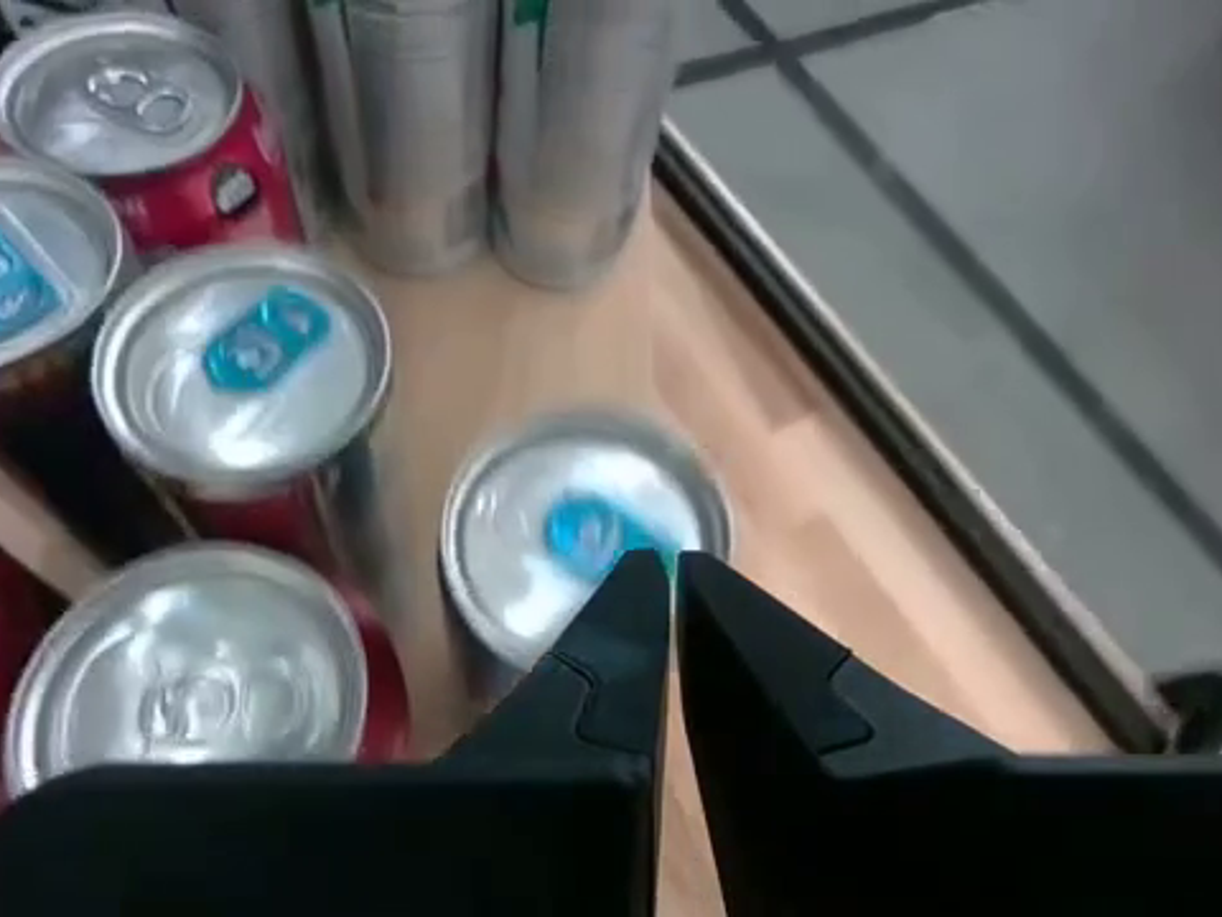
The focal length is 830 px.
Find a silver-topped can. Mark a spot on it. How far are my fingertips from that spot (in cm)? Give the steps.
Where the fingertips would meet: pixel (691, 592), depth ≈ 10.9 cm
Silver-topped can: pixel (202, 661), depth ≈ 13.9 cm
Forward = object depth − fingertip depth = 13.9 − 10.9 = 3.0 cm
Right of the fingertips ≈ -7.9 cm
Down from the fingertips ≈ 1.7 cm
Total distance = √(forward² + right² + down²) = √(3.0² + (-7.9)² + 1.7²) = 8.6 cm
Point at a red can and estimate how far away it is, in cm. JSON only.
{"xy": [118, 92], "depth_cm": 19.2}
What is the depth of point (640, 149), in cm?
27.7
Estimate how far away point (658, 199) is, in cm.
57.9
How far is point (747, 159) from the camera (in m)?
1.794
